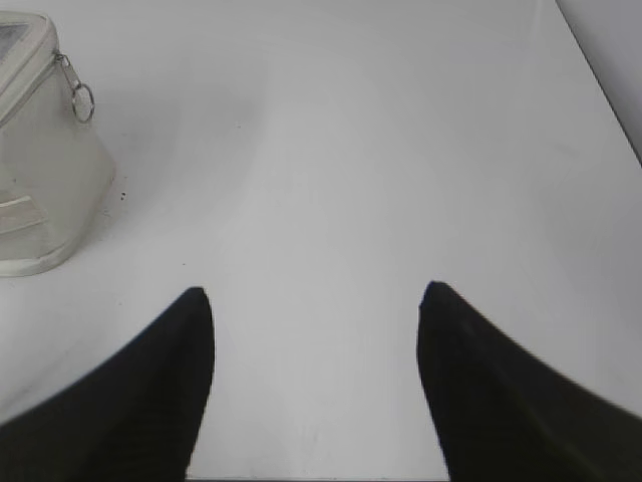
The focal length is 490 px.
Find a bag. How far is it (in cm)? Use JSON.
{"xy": [45, 181], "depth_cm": 32.2}
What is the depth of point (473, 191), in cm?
43.7
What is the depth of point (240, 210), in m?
0.421
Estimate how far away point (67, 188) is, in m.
0.349
